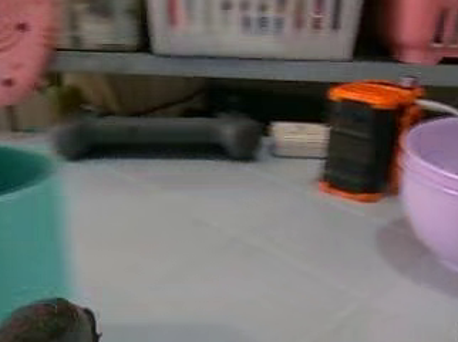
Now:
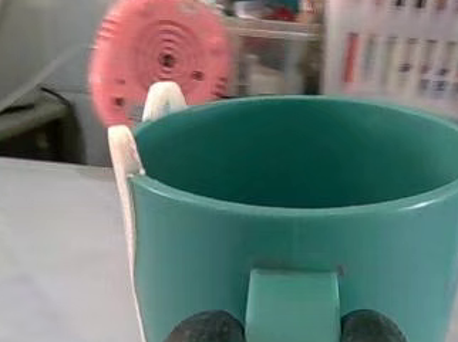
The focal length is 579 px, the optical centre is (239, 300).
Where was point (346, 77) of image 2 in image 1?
[172, 20]
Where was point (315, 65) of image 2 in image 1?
[145, 10]
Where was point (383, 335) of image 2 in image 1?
on the gripper
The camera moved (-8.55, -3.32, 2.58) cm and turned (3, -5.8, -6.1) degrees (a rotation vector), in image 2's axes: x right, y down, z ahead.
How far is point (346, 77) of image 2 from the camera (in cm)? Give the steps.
In image 1: (172, 20)
Lens distortion: small
Without the rotation = (172, 20) rotated by (-3, 5.8, 6.1) degrees = (259, 55)
Parallax in x = 259 - 346 = -87 px
Pixels from centre = 259 - 239 = 20 px
Depth = (focal length × move right - pixels from centre × move ahead) / parallax = (579 × (-8.55) - 20 × 2.58) / (-87) = (-4950.45 - 51.6) / (-87) = -5002.05 / (-87) = 57.5 cm
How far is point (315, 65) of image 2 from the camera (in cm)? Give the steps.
In image 1: (145, 10)
Lens distortion: small
Without the rotation = (145, 10) rotated by (-3, 5.8, 6.1) degrees = (234, 44)
Parallax in x = 234 - 315 = -81 px
Pixels from centre = 234 - 239 = -5 px
Depth = (focal length × move right - pixels from centre × move ahead) / parallax = (579 × (-8.55) - (-5) × 2.58) / (-81) = (-4950.45 - (-12.9)) / (-81) = -4937.55 / (-81) = 61.0 cm
